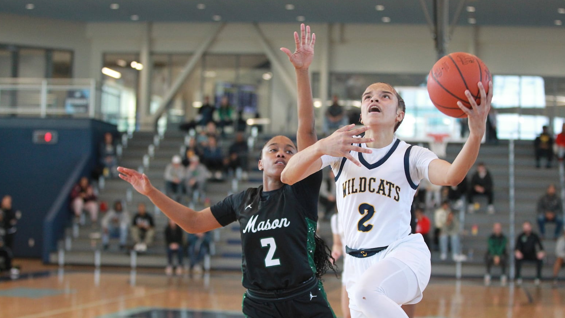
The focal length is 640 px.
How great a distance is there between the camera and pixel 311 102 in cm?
387

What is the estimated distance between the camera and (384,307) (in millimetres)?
3161

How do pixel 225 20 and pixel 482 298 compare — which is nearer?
pixel 482 298

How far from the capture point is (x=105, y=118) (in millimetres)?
19591

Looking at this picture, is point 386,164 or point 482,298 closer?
point 386,164

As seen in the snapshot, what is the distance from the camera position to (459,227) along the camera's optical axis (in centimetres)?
1544

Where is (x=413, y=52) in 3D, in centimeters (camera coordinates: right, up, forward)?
(460, 375, 2237)

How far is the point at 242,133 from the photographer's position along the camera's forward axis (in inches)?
785

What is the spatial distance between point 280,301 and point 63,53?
21.7 metres

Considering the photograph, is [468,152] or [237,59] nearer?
[468,152]

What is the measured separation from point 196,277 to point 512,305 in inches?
267

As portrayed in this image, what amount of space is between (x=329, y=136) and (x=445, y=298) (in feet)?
30.2

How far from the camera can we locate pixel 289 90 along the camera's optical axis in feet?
73.6

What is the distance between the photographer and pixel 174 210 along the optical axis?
4007 mm

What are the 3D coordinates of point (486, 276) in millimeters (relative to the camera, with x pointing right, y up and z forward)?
(4620, -2668, 14396)

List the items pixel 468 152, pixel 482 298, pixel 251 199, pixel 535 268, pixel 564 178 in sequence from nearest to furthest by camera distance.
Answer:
pixel 468 152, pixel 251 199, pixel 482 298, pixel 535 268, pixel 564 178

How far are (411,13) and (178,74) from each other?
881 cm

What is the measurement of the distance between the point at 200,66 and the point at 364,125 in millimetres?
20379

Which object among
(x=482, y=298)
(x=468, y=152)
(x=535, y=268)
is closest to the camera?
(x=468, y=152)

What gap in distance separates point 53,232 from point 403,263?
14988 millimetres

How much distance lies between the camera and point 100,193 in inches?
721

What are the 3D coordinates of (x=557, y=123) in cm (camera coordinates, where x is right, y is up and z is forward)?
(937, 123, 2164)

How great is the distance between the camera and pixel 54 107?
1863 centimetres
